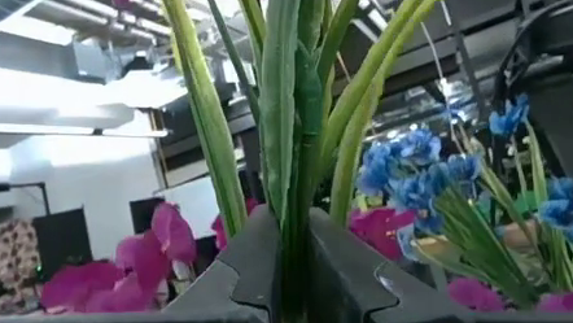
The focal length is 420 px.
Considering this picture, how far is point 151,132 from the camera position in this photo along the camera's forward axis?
5150mm

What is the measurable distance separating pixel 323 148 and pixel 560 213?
0.839ft

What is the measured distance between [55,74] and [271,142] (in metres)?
4.337

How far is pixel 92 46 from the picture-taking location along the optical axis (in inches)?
159.22

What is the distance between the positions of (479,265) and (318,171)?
0.300m

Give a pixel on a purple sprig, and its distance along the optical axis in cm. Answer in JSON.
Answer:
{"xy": [280, 87], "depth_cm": 9.7}

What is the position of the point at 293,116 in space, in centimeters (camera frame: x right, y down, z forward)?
(0.1, -1.1, 9.9)

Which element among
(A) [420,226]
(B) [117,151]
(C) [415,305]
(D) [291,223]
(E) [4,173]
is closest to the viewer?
(C) [415,305]

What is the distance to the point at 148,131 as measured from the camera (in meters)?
5.143

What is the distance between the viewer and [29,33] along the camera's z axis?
356.1 cm

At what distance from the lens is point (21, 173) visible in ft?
13.973

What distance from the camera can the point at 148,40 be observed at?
13.941ft

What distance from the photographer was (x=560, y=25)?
441 millimetres

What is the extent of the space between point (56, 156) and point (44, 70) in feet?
3.920

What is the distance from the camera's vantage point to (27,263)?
11.161 feet

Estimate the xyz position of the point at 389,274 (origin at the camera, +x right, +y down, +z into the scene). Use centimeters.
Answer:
(1.7, 1.9, 7.2)

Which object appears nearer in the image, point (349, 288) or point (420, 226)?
point (349, 288)

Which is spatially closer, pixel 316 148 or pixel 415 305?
pixel 415 305
